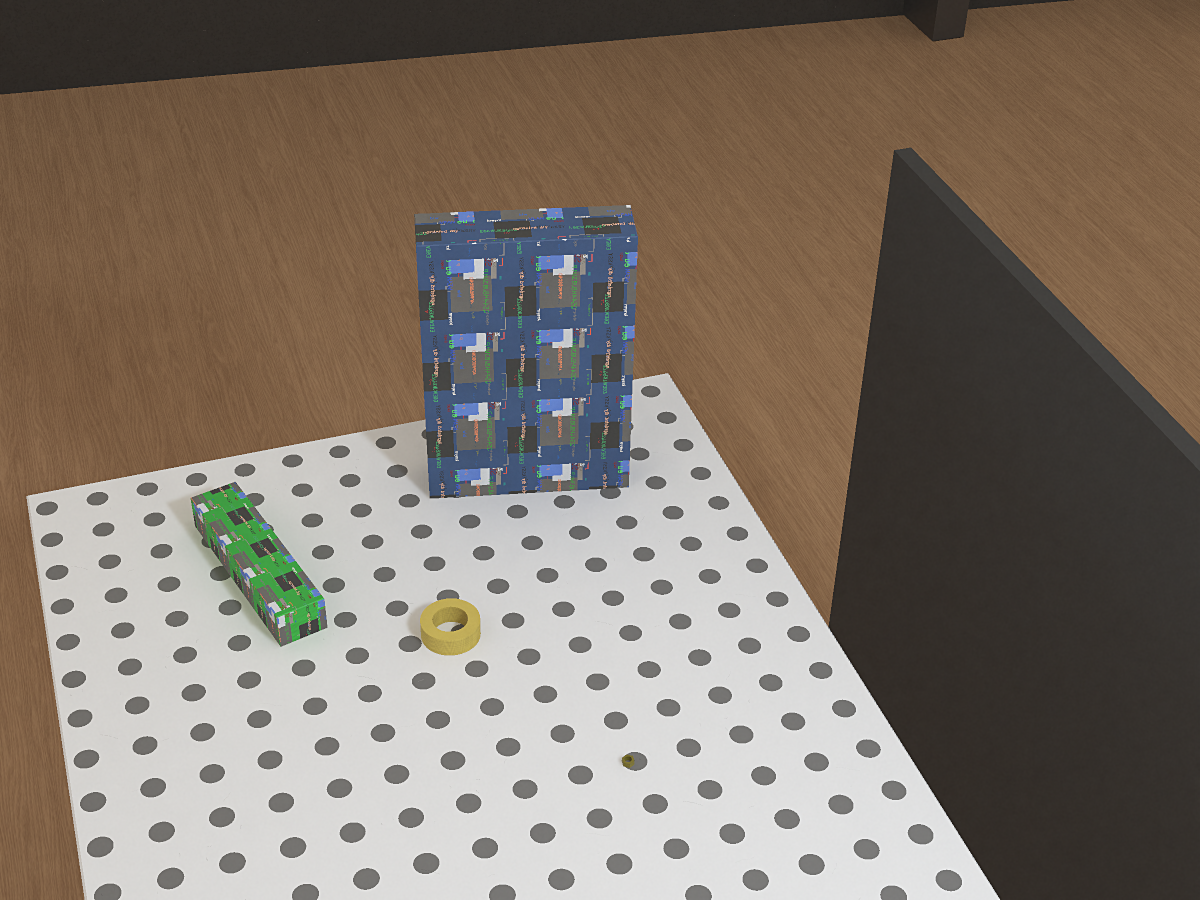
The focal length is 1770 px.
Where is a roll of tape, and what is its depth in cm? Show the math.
Position in the image: (453, 638)
Edge pixels: (421, 629), (479, 624)
Size in the image = √((479 − 421)² + (629 − 624)²) = 58 px
Physical size ≈ 5.1 cm
Depth = focal length × physical size / size in the image = 1770 × 5.1 / 58 = 155.6 cm
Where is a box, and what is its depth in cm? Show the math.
Position in the image: (259, 564)
Edge pixels: (234, 580), (283, 545)
Size in the image = √((283 − 234)² + (580 − 545)²) = 60 px
Physical size ≈ 5.4 cm
Depth = focal length × physical size / size in the image = 1770 × 5.4 / 60 = 159.3 cm
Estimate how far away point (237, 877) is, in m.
1.384
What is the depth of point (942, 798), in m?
2.046
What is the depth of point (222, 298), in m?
3.180
